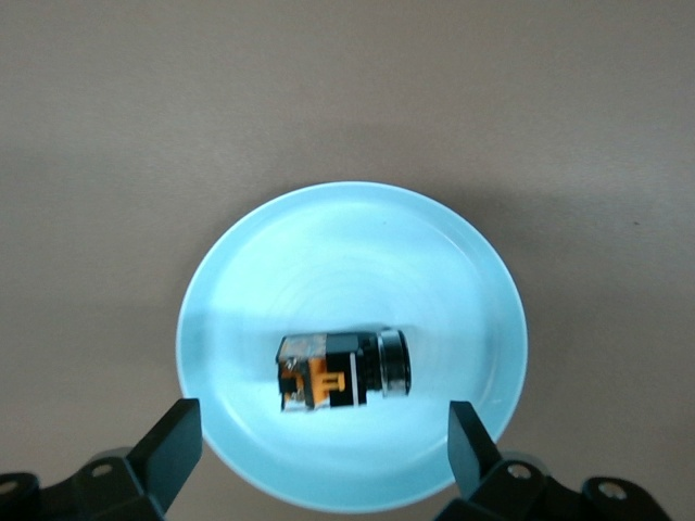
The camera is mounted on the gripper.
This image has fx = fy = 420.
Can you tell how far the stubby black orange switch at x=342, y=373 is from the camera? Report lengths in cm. It's roughly 20.8 centimetres from the lens.
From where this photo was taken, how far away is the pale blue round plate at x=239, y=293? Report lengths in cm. The depth is 22.8 centimetres.
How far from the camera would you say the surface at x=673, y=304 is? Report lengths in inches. The surface at x=673, y=304 sits about 9.5 inches away.
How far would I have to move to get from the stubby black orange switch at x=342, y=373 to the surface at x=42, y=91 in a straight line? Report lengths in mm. It's about 211 millimetres.
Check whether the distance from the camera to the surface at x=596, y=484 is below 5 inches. yes
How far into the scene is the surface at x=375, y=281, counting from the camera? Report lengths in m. Around 0.230 metres.
